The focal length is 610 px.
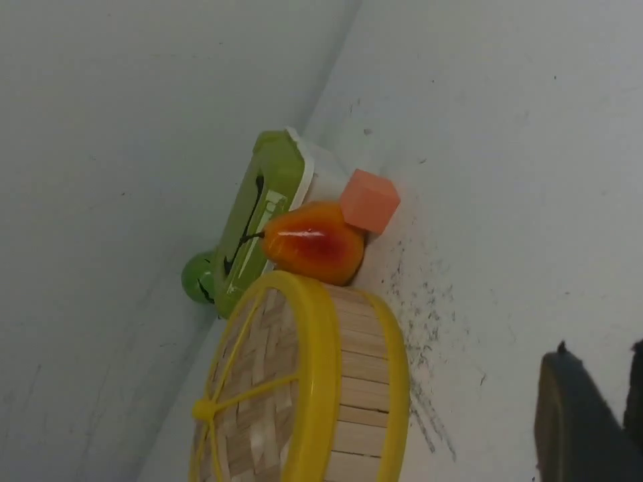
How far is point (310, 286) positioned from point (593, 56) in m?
0.243

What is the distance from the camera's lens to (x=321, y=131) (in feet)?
2.465

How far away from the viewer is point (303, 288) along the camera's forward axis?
0.445m

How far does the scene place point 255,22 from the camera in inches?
29.98

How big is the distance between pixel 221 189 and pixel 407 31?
1.288ft

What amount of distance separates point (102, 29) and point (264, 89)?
199 mm

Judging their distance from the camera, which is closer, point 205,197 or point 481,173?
point 481,173

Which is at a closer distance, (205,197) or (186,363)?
(205,197)

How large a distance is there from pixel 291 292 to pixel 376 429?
4.57 inches

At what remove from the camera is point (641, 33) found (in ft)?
0.981

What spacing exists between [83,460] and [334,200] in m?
0.825

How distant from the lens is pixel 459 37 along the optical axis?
0.479 m

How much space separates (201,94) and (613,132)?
1.962 feet

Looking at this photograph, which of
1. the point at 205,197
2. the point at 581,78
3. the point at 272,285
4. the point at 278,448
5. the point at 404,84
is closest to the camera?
the point at 581,78

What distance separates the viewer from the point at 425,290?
1.401 ft

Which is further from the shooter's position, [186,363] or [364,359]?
[186,363]

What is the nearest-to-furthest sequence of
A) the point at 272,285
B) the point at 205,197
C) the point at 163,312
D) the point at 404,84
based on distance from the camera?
the point at 272,285, the point at 404,84, the point at 205,197, the point at 163,312

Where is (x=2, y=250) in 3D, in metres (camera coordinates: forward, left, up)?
(0.873, 0.436, -0.014)

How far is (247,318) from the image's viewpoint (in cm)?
48.4

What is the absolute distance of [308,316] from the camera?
1.358 feet

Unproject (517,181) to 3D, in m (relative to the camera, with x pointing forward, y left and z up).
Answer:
(0.362, -0.119, 0.036)

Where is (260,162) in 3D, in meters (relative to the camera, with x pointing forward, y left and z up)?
(0.624, 0.062, 0.080)

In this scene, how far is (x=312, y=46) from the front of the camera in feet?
2.576
